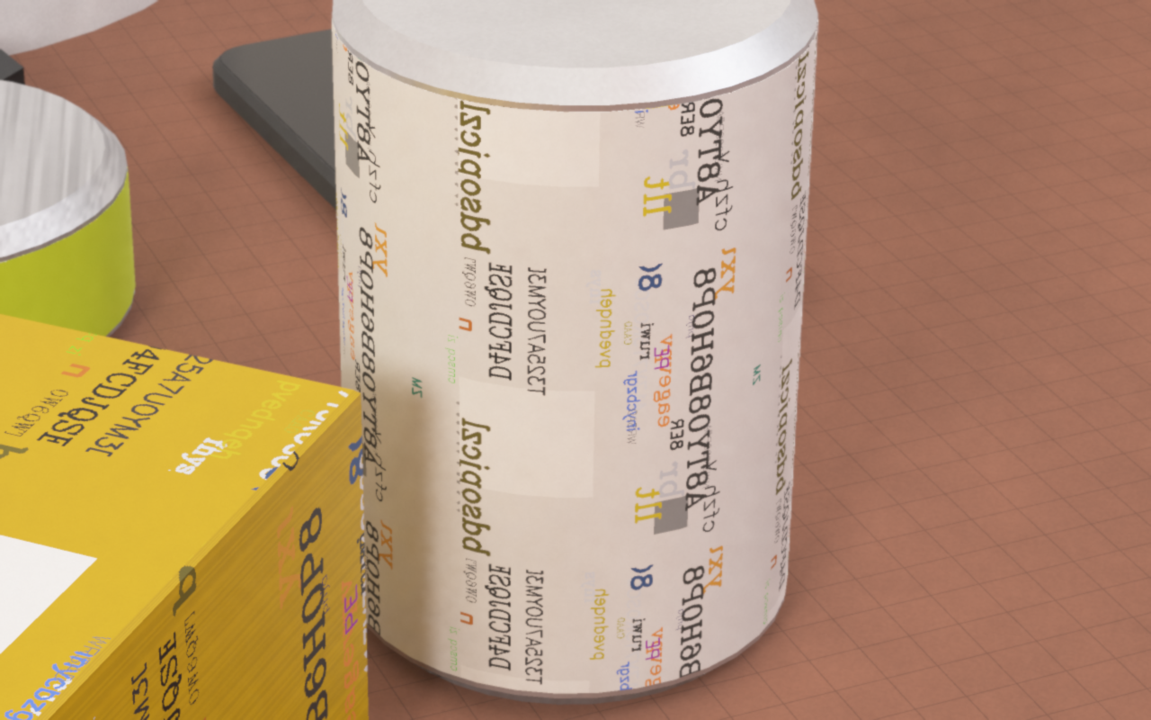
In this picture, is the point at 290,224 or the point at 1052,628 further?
the point at 290,224

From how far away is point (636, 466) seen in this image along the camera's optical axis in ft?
1.52

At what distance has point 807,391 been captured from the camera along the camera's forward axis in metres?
0.58

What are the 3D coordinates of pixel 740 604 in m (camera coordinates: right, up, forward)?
(0.026, -0.039, 0.488)

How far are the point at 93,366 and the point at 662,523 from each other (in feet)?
0.30

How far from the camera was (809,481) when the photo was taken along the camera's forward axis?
1.804 ft

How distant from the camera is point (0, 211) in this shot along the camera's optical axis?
1.846 feet

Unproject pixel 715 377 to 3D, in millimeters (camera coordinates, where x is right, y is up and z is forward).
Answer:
(21, -3, 463)

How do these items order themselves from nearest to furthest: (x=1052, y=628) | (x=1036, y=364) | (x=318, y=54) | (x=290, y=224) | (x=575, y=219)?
(x=575, y=219) → (x=1052, y=628) → (x=1036, y=364) → (x=290, y=224) → (x=318, y=54)

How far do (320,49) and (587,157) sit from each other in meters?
0.27

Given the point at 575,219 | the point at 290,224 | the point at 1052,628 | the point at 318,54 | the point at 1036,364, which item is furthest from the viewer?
the point at 318,54

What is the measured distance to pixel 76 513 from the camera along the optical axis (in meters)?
0.40

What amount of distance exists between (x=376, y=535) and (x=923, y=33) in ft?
0.96

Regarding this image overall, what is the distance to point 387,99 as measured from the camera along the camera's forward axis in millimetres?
446

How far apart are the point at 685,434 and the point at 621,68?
0.200 feet

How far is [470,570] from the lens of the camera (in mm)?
475

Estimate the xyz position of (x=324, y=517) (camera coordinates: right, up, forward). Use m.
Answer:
(-0.035, -0.022, 0.430)

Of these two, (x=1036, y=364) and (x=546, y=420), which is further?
(x=1036, y=364)

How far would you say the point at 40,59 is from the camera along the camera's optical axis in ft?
2.34

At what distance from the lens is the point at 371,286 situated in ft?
1.53

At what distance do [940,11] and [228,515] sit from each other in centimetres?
38.5

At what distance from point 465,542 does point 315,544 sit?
0.158 feet
